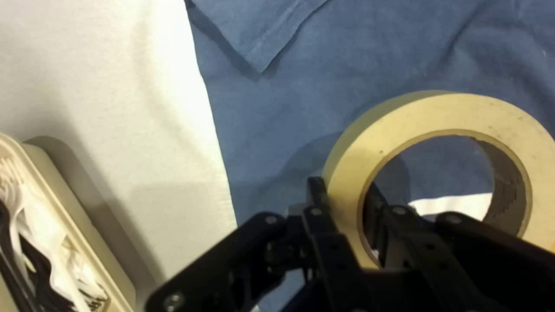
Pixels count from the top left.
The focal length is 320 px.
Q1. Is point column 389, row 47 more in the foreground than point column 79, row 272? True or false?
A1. True.

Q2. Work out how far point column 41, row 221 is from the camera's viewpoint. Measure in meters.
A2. 0.303 m.

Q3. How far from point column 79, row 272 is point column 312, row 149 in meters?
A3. 0.258 m.

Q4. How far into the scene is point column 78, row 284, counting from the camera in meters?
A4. 0.313 m.

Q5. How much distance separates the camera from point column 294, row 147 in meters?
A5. 0.274 m.

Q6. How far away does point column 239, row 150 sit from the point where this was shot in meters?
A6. 0.280 m.

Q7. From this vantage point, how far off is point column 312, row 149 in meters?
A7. 0.274 m.

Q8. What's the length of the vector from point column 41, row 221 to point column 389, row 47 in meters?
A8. 0.347 m.

